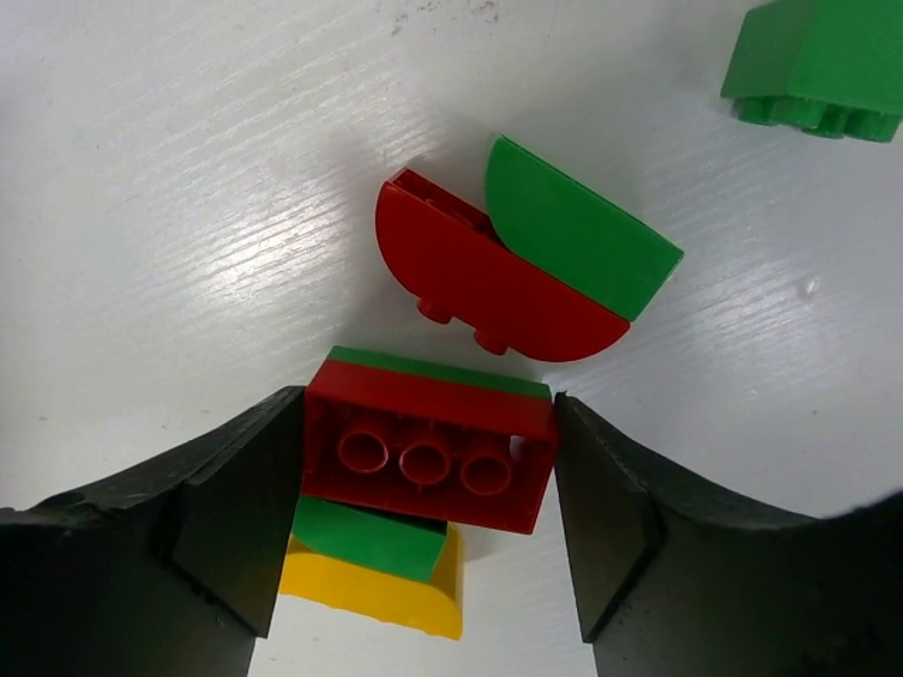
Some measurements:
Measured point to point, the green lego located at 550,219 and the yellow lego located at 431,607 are 12cm apart.
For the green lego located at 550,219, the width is 2cm.
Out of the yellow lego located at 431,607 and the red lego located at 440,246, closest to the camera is the red lego.
